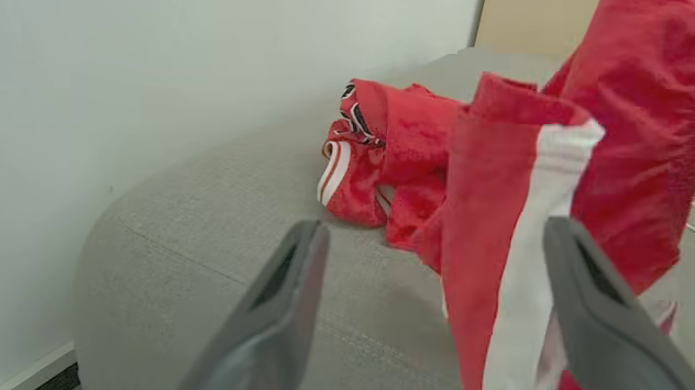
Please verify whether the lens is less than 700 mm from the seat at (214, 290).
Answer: Yes
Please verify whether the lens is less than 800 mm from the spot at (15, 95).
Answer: Yes
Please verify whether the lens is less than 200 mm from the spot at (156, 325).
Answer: No
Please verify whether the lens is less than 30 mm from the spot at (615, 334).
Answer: No
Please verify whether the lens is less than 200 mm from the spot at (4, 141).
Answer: No
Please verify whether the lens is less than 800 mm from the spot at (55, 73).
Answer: Yes
